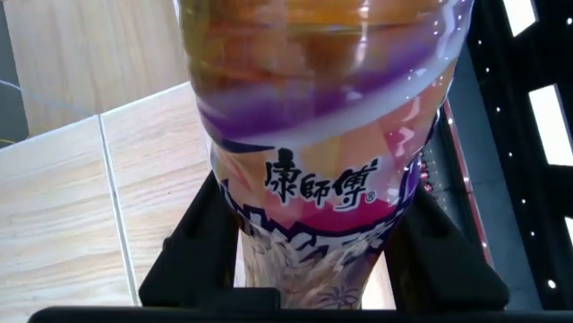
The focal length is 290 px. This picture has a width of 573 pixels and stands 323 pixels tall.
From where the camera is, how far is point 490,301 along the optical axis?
64mm

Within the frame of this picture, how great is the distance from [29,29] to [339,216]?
5.105ft

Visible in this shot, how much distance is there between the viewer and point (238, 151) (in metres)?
0.067

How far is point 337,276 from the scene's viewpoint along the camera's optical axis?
8.8 centimetres

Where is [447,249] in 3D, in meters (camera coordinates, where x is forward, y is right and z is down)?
(0.077, 0.042, 0.023)

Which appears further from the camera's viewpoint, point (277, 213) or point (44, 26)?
point (44, 26)

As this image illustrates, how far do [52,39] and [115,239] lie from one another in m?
1.161

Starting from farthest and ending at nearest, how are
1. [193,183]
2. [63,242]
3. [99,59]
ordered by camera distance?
[99,59], [63,242], [193,183]

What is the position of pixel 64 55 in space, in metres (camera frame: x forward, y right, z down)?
(1.076, -0.812, -0.394)

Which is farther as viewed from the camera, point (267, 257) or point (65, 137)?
point (65, 137)

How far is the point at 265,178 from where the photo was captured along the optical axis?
0.069 m

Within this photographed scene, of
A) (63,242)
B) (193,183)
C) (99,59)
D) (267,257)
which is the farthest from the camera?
(99,59)

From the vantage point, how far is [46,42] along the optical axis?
3.645ft

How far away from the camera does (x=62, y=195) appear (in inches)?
14.58

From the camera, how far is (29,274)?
15.26 inches

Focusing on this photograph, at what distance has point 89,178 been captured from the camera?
355mm

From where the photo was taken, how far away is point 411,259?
0.079m

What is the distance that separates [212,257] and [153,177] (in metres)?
0.278

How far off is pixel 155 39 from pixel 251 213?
3.413ft

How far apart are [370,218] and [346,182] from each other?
0.62 inches

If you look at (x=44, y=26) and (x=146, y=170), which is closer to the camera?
(x=146, y=170)

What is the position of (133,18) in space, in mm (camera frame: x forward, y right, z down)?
(978, -507, -481)

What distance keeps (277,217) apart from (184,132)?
0.261 m
